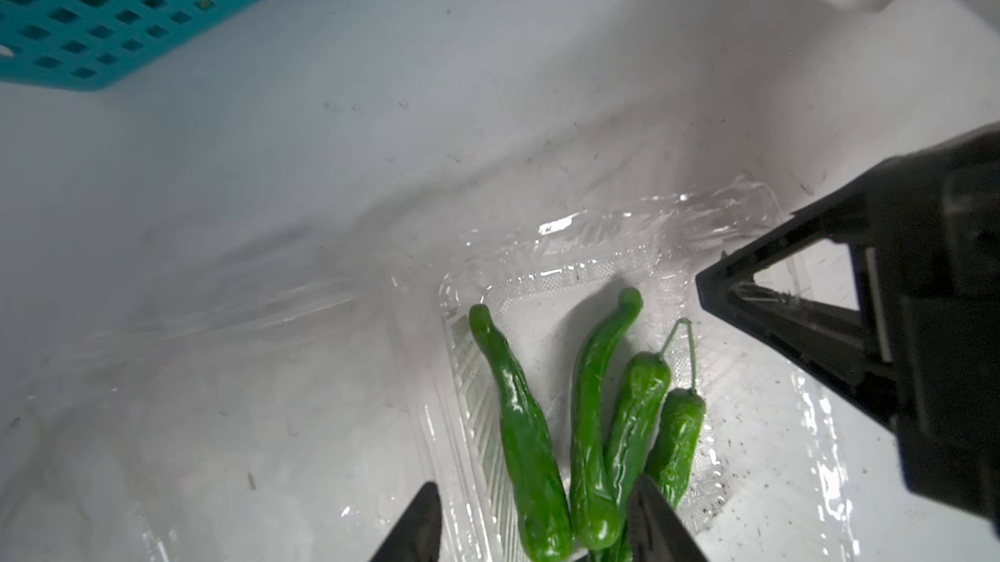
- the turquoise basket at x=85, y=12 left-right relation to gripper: Left.
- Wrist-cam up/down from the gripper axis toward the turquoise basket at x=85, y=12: Up.
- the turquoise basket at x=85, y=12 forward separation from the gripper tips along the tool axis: 9.2 centimeters.
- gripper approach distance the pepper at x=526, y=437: 4.9 centimeters.
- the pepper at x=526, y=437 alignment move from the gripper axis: Left: 0.1 centimeters, down: 3.4 centimeters.
